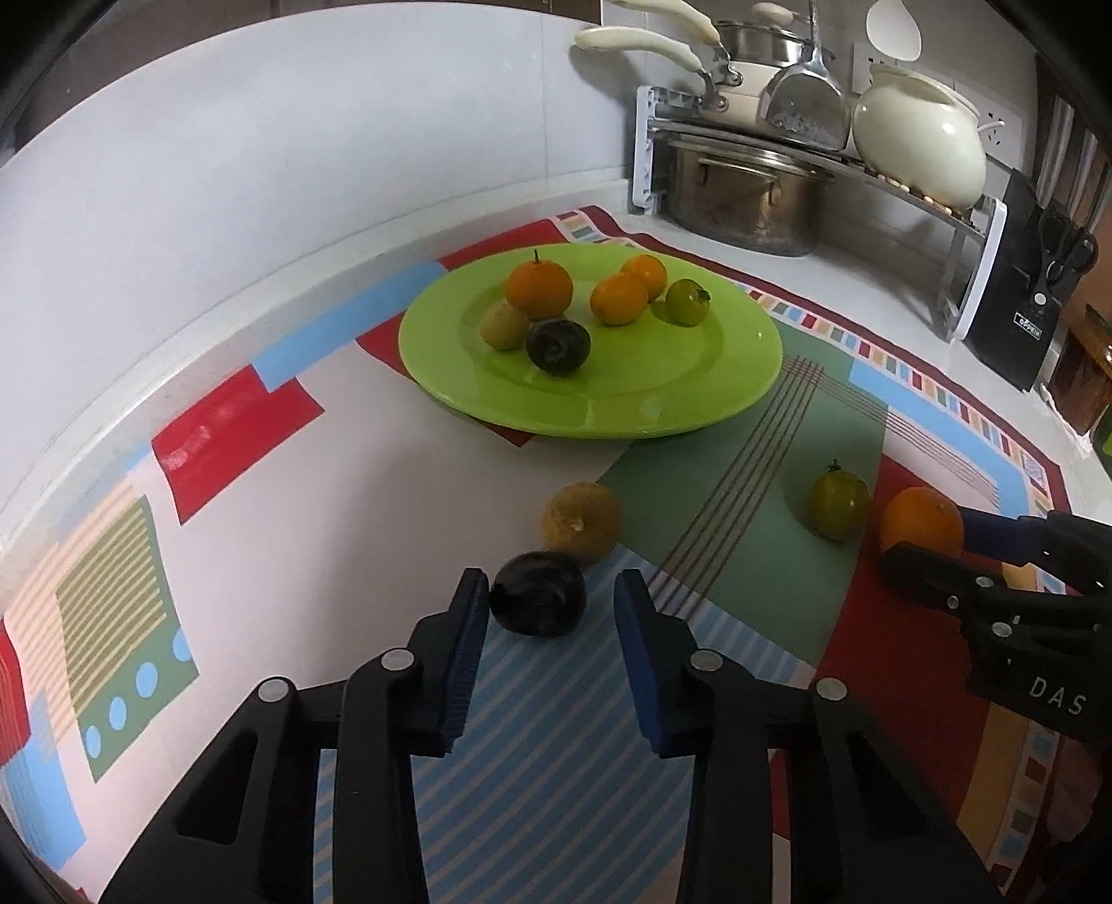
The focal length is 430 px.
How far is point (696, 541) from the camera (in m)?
0.153
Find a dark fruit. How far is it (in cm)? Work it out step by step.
Location: (538, 594)
Opposite edges: (537, 551), (537, 636)
Apparent size = 636 − 551 = 85 px
Actual size ≈ 2.5 cm
Depth = focal length × actual size ÷ apparent size = 430 × 2.5 ÷ 85 = 12.6 cm
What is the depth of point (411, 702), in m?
0.069
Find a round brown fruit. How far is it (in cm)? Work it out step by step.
Location: (581, 522)
Opposite edges: (547, 503), (618, 538)
Apparent size = √((618 − 547)² + (538 − 503)²) = 79 px
Actual size ≈ 2.6 cm
Depth = focal length × actual size ÷ apparent size = 430 × 2.6 ÷ 79 = 14.2 cm
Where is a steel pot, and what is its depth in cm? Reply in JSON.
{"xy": [755, 199], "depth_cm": 33.0}
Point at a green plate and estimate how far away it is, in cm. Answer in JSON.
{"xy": [650, 377], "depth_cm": 21.2}
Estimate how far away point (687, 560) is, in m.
0.147
